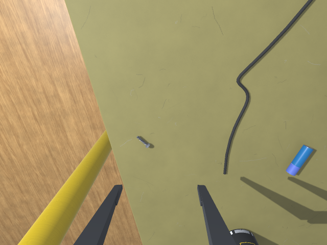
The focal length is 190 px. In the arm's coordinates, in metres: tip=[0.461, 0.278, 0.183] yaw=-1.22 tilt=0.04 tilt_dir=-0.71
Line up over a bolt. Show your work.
Bolt: at (143, 142)
Going straight down, the gripper lands at: (161, 126)
Offset right in the image: about -0.028 m
Offset up in the image: about -0.023 m
Image right, in the arm's axes = (cos(yaw), sin(yaw)) = (cos(-1.22), sin(-1.22)) = (0.344, -0.939)
Image up, in the arm's axes = (-sin(yaw), cos(yaw)) = (0.939, 0.344)
Move = offset right * image right + offset up * image up = -0.028 * (0.344, -0.939) + (-0.023) * (0.939, 0.344) = (-0.031, 0.018) m
Target = tip + move = (0.461, 0.278) + (-0.031, 0.018) = (0.430, 0.296) m
Distance to move = sqrt((-0.031)^2 + 0.018^2) = 0.036 m
Lined up already (within 0.02 m)? 0.036 >= 0.02, so no
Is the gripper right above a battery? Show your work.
Battery: at (299, 159)
Going straight down, the gripper lands at: (161, 126)
Offset right in the image: about 0.211 m
Offset up in the image: about -0.055 m
Image right, in the arm's axes = (cos(yaw), sin(yaw)) = (cos(-1.22), sin(-1.22)) = (0.344, -0.939)
Image up, in the arm's axes = (-sin(yaw), cos(yaw)) = (0.939, 0.344)
Move = offset right * image right + offset up * image up = 0.211 * (0.344, -0.939) + (-0.055) * (0.939, 0.344) = (0.021, -0.217) m
Target = tip + move = (0.461, 0.278) + (0.021, -0.217) = (0.482, 0.061) m
Distance to move = sqrt(0.021^2 + (-0.217)^2) = 0.218 m
Lined up (within 0.02 m)? 0.218 >= 0.02, so no
